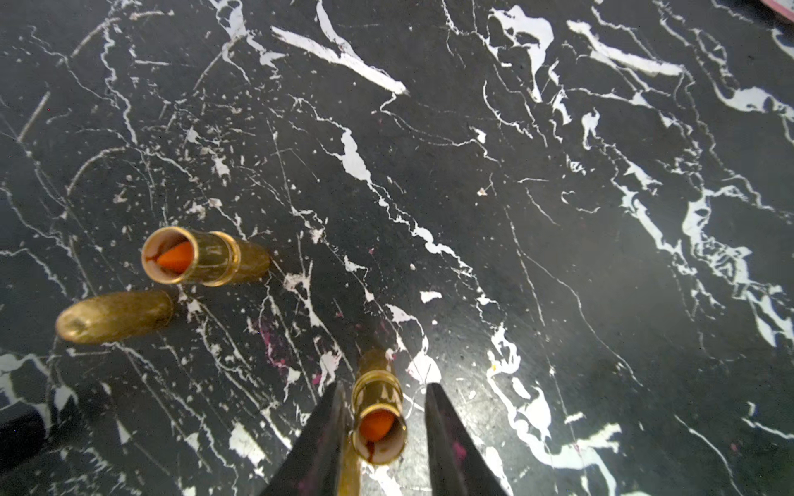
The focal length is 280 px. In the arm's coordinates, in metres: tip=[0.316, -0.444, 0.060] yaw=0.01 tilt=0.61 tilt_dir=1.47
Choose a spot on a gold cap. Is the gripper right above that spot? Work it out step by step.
Gold cap: at (117, 315)
Spot straight below the gripper: (382, 365)
Gap right in the image ≈ -0.106 m
Gap up in the image ≈ 0.026 m
Image right, in the arm's axes = (cos(yaw), sin(yaw)) = (cos(0.01), sin(0.01)) = (1.000, 0.010)
Image up, in the arm's axes = (-sin(yaw), cos(yaw)) = (-0.010, 1.000)
Move = gap right × image right + gap up × image up = -0.106 × (1.000, 0.010) + 0.026 × (-0.010, 1.000) = (-0.106, 0.025) m
New position = tip + move = (0.316, -0.444) + (-0.106, 0.025) = (0.210, -0.419) m
Length of the move = √((-0.106)² + 0.025²) = 0.109 m
Lined up (within 0.02 m)? 0.109 ≥ 0.02, so no
